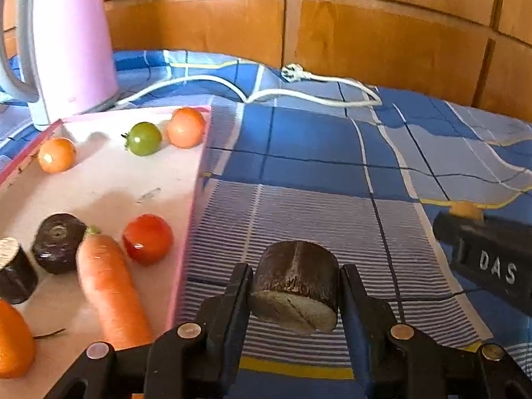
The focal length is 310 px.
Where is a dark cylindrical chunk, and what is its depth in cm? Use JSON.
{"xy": [295, 286], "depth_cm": 9.5}
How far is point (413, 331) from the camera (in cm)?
7.5
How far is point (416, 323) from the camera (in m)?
0.150
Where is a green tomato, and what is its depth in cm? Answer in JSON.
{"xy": [144, 138], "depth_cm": 24.7}
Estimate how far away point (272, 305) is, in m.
0.099
